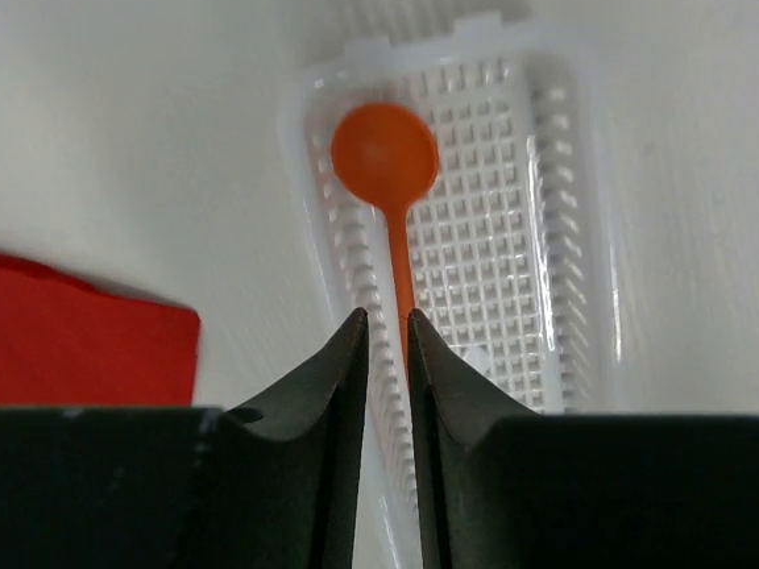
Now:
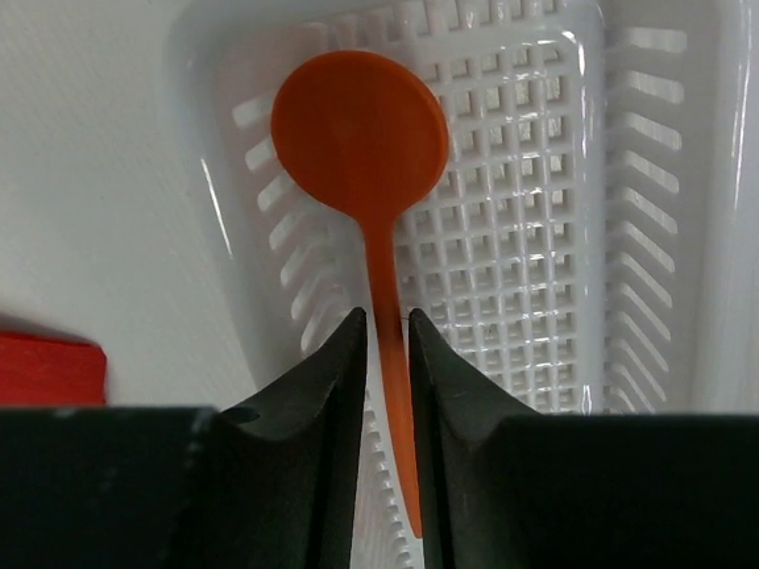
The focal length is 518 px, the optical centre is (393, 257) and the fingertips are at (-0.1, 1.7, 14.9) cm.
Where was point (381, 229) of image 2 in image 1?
[401, 216]
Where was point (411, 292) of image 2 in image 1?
[418, 264]
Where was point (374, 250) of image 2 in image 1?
[397, 231]
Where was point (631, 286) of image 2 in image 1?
[567, 258]
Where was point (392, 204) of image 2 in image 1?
[404, 199]
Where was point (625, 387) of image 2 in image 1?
[576, 359]
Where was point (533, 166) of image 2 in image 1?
[494, 175]
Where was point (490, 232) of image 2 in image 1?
[469, 220]
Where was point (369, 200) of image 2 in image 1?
[389, 196]
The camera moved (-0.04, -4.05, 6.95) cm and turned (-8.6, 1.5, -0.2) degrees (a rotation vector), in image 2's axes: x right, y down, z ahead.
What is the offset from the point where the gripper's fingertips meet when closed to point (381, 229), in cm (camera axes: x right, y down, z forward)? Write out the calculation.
In image 1: (401, 216)
Lens distortion: small
Corrected for the turn = (401, 216) rotated by (8.6, -1.5, 0.2) degrees = (388, 136)
Disparity in y = 136 - 229 = -93 px
Pixels from centre = 136 - 257 = -121 px
Depth = (focal length * move down - pixels from centre * move ahead) / disparity = (518 * (-4.05) - (-121) * 6.95) / (-93) = (-2097.9 - (-840.95)) / (-93) = -1256.95 / (-93) = 13.5 cm
Right of the camera = (x - centre x) * depth / focal length = (381 - 393) * 13.5 / 518 = -0.3 cm
Down from the camera = (y - centre y) * depth / focal length = (229 - 257) * 13.5 / 518 = -0.7 cm
From the fingertips = (right, down, depth) - fingertips = (-0.3, -0.7, 13.5) - (-0.1, 1.7, 14.9) = (-0.2, -2.4, -1.4) cm
Is that point where the fingertips would close? no
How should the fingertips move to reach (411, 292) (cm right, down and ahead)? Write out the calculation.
In image 1: (418, 264)
Lens distortion: small
Corrected for the turn = (418, 264) rotated by (8.6, -1.5, 0.2) degrees = (405, 186)
Disparity in y = 186 - 292 = -106 px
Pixels from centre = 186 - 257 = -71 px
Depth = (focal length * move down - pixels from centre * move ahead) / disparity = (518 * (-4.05) - (-71) * 6.95) / (-106) = (-2097.9 - (-493.45)) / (-106) = -1604.45 / (-106) = 15.1 cm
Right of the camera = (x - centre x) * depth / focal length = (411 - 393) * 15.1 / 518 = 0.5 cm
Down from the camera = (y - centre y) * depth / focal length = (292 - 257) * 15.1 / 518 = 1.0 cm
From the fingertips = (right, down, depth) - fingertips = (0.5, 1.0, 15.1) - (-0.1, 1.7, 14.9) = (0.6, -0.7, 0.2) cm
Is that point where the fingertips would close? maybe
